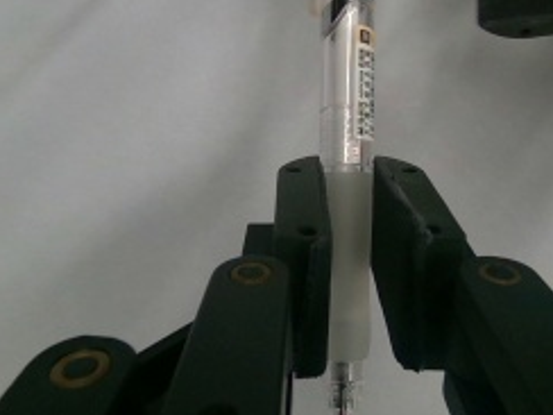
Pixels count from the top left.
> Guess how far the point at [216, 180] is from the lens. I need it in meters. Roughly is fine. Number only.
0.13
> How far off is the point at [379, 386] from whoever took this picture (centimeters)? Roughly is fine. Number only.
14
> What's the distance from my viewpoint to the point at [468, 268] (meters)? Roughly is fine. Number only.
0.07
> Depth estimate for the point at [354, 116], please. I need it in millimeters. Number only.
94
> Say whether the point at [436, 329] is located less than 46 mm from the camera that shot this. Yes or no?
No.
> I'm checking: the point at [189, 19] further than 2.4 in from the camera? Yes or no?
Yes.
